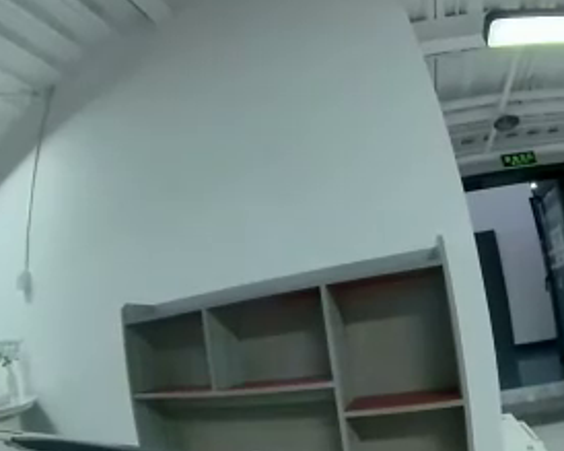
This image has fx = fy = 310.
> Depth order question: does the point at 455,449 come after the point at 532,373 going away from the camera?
no
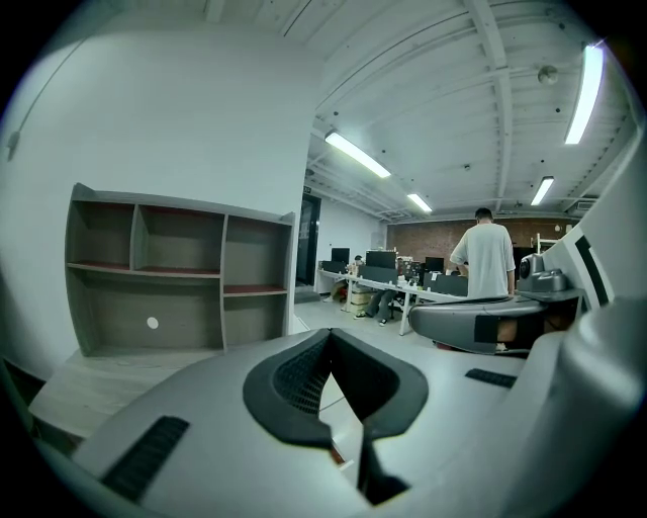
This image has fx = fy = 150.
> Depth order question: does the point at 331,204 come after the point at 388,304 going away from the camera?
yes
